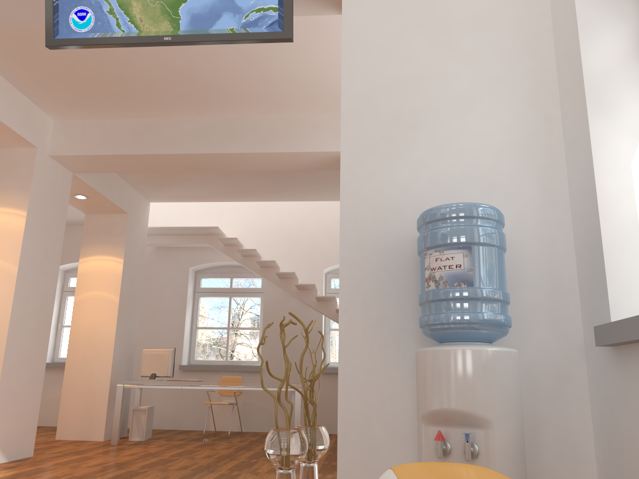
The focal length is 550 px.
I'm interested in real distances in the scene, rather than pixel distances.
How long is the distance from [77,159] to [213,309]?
5.99 meters

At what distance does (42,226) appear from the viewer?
5644mm

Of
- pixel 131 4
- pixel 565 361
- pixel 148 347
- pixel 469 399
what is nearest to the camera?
pixel 469 399

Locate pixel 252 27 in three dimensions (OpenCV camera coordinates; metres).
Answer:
(-0.36, -1.15, 3.00)

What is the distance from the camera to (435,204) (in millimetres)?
2744

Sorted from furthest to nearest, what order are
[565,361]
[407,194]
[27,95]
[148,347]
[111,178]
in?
1. [148,347]
2. [111,178]
3. [27,95]
4. [407,194]
5. [565,361]

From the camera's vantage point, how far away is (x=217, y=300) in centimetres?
1140

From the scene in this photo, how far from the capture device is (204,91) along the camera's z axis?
17.1 ft

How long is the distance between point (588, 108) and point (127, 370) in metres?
6.89

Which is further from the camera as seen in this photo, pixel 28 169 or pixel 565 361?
pixel 28 169

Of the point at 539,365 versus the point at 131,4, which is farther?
the point at 131,4

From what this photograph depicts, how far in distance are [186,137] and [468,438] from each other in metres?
4.48

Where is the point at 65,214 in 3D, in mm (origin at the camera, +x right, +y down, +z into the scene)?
(-2787, -271, 6081)

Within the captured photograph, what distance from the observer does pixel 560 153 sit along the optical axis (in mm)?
2760

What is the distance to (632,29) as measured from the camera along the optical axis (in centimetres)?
257

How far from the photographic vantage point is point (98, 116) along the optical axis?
18.8 ft

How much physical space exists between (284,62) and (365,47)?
1844 mm

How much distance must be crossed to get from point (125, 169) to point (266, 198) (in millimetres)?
2498

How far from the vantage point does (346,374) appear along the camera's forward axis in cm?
257

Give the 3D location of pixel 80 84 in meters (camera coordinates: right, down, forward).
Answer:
(-2.21, -1.44, 5.13)

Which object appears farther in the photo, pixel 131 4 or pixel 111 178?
pixel 111 178

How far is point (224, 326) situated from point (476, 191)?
30.0 feet

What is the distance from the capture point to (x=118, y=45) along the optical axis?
10.1 feet
